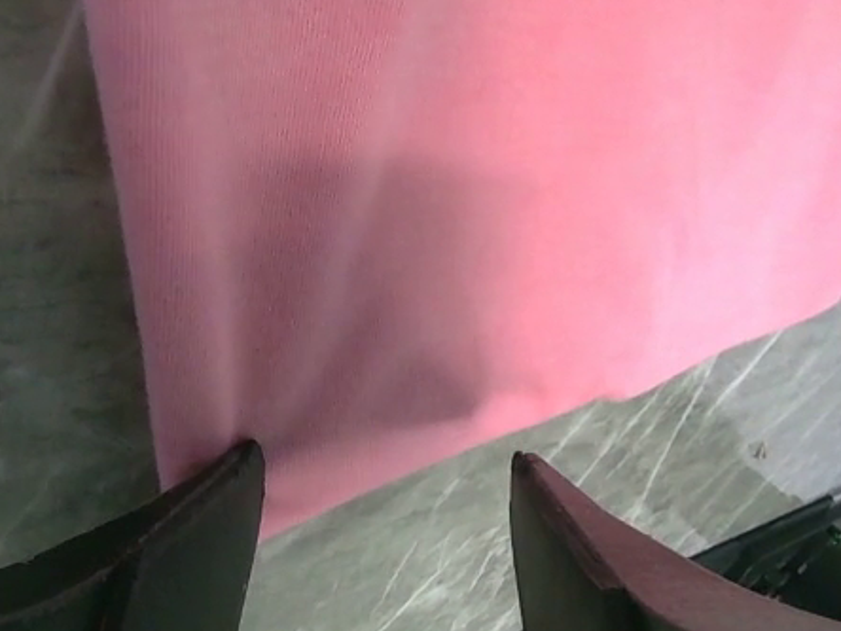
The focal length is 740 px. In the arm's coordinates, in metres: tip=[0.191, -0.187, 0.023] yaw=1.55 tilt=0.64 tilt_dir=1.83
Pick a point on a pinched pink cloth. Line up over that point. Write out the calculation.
Pinched pink cloth: pixel (465, 177)
Where the gripper would land: (351, 431)
Error right in the image ≈ 0.029 m
Error up in the image ≈ 0.050 m
Image right, in the arm's axes = (cos(yaw), sin(yaw)) = (cos(1.55), sin(1.55)) = (0.021, 1.000)
Image up, in the arm's axes = (-sin(yaw), cos(yaw)) = (-1.000, 0.021)
Move = error right · image right + error up · image up = 0.029 · (0.021, 1.000) + 0.050 · (-1.000, 0.021) = (-0.049, 0.030) m
New position = tip + move = (0.191, -0.187) + (-0.049, 0.030) = (0.142, -0.157) m
Distance to move = √((-0.049)² + 0.030²) = 0.057 m
Lined up before the move (within 0.02 m)? 0.057 ≥ 0.02, so no
